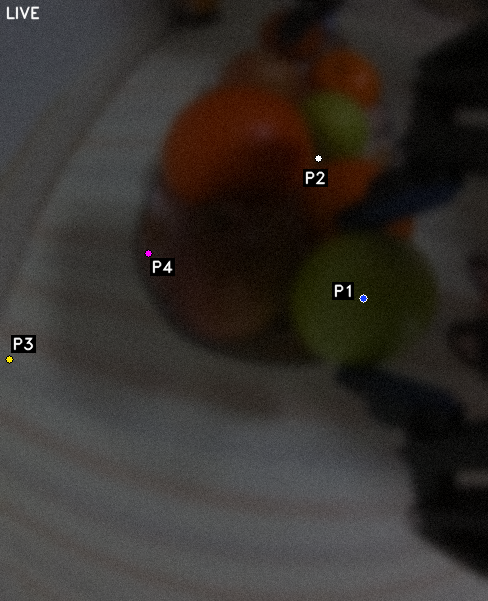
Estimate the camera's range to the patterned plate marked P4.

6.3 inches.

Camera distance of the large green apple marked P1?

3.4 inches.

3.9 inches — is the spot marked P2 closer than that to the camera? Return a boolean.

False

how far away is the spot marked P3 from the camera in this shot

6.5 inches.

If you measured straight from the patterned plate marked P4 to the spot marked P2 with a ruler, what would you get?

4.5 inches.

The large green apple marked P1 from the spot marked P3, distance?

8.9 inches.

